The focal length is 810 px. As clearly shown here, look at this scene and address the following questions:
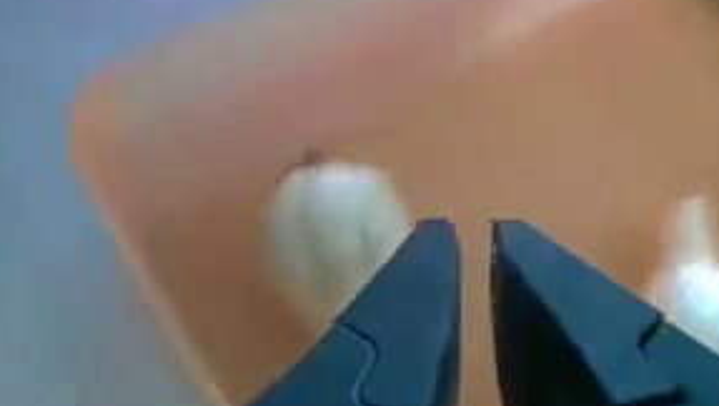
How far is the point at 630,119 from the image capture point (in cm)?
27.4

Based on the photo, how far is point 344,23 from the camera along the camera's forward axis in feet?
0.716

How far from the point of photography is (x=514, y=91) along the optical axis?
0.880ft

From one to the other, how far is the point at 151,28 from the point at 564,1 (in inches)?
5.63

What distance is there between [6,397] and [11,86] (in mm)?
86

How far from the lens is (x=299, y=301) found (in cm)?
20.3

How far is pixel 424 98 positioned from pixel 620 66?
7.6cm

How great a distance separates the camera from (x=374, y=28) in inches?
9.05

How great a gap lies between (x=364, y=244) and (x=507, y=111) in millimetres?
88

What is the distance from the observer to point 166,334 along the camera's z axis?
0.723 feet

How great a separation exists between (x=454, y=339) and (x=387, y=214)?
0.442ft

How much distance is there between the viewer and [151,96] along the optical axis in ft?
0.627

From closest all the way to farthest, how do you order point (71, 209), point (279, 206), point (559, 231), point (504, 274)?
point (504, 274)
point (279, 206)
point (71, 209)
point (559, 231)

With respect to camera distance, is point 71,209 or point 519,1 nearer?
point 71,209

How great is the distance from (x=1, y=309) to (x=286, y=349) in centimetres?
7.3

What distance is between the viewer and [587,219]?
0.257 m

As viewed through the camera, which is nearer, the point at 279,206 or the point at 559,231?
the point at 279,206

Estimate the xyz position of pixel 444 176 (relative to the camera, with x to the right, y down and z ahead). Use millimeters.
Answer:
(27, -8, 252)

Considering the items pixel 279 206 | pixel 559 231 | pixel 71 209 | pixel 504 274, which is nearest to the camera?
pixel 504 274

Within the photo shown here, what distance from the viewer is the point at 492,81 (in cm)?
26.8

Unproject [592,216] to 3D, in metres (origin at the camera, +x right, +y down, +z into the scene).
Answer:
(0.074, 0.004, 0.257)

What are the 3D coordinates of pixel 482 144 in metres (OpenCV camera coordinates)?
(0.040, -0.019, 0.259)
